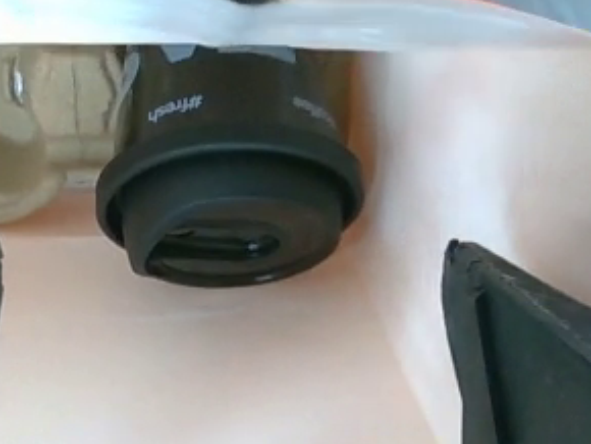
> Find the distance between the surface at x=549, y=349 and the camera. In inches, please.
4.0 in.
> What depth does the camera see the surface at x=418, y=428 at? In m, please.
0.216 m.
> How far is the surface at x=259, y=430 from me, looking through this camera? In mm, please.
220 mm.
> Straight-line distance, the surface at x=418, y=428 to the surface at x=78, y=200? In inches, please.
7.1 in.
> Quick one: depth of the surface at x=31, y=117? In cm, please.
33.0 cm.
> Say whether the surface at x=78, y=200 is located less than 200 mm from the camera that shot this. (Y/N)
N.
